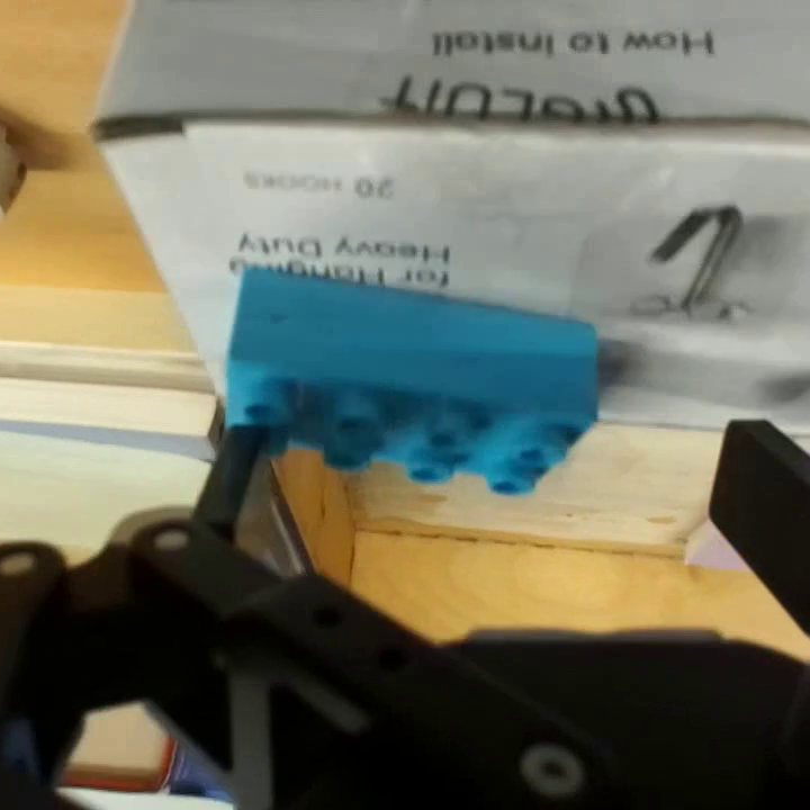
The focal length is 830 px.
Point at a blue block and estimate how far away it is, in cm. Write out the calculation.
Pixel: (429, 384)
Opposite edges: (229, 356), (595, 417)
Apparent span = sqrt((595 - 229)^2 + (417 - 356)^2) = 371 px
Actual span: about 6.3 cm
Distance from the camera = focal length * actual span / apparent span = 830 * 6.3 / 371 = 14.1 cm
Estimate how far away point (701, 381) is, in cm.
16.2
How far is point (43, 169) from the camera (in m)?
0.266
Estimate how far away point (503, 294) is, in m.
0.143
